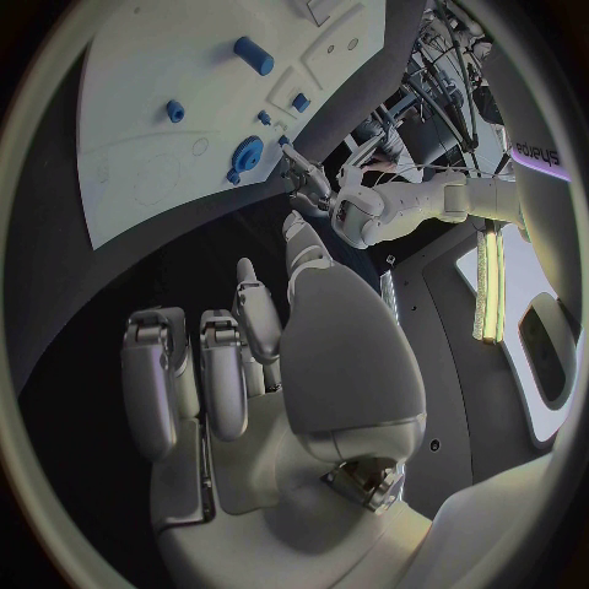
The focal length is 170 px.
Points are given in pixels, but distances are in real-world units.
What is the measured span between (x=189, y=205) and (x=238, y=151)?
11.3 cm

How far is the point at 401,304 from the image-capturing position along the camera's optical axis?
1.856 meters

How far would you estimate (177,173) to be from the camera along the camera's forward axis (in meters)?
0.158

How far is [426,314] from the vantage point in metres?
1.452

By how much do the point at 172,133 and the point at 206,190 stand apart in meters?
0.134

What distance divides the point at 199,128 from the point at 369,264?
280.9cm

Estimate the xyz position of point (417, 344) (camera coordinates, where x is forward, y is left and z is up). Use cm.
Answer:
(133.5, -128.1, -40.3)

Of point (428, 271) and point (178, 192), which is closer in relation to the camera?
point (178, 192)

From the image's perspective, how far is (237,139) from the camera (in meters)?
0.197

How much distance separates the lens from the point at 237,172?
0.249 metres

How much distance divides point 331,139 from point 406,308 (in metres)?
1.903

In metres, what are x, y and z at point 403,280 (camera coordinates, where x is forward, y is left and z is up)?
(2.131, -1.692, 0.163)

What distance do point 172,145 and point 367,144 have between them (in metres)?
1.733

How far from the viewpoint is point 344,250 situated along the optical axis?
82.62 inches

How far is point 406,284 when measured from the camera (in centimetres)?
202.5

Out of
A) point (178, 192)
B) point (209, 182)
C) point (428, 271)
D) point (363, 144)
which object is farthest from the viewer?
point (428, 271)

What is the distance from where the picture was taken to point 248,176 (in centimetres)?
31.6

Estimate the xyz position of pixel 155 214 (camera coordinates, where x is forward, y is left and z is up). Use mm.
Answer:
(173, 186, 89)

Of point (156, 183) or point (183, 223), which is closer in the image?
point (156, 183)

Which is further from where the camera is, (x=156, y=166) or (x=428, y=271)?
(x=428, y=271)

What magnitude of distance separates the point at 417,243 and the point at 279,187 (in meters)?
2.817

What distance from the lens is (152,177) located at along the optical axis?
0.129 meters

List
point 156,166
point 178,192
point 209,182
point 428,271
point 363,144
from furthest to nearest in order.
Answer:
point 428,271 > point 363,144 > point 209,182 > point 178,192 > point 156,166
